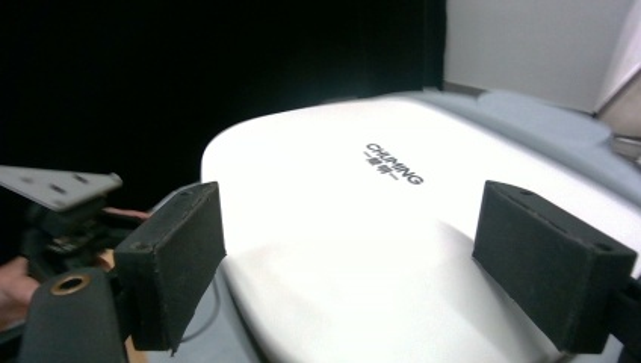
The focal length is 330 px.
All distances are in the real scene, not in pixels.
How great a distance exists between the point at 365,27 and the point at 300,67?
38.6 cm

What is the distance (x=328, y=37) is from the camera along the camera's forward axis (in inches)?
58.26

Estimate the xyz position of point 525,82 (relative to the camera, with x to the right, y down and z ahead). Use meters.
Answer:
(0.994, -0.478, 1.580)

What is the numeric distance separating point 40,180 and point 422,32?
1448 mm

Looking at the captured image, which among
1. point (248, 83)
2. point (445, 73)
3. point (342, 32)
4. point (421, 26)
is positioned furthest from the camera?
point (445, 73)

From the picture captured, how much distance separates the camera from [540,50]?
145.9 cm

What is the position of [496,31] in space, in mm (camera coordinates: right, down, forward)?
(834, -708, 1539)

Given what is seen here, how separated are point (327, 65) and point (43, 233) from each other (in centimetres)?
142.0

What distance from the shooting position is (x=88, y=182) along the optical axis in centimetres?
30.1

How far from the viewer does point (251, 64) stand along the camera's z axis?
1.249m

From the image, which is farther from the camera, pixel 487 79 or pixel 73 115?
pixel 487 79

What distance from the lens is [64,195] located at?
273mm

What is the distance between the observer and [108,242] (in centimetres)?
31.1

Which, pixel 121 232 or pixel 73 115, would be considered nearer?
pixel 121 232

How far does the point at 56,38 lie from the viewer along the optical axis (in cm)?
79.5

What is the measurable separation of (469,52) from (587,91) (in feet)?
1.801

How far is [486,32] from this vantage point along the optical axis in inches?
61.96

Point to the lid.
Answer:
(363, 227)
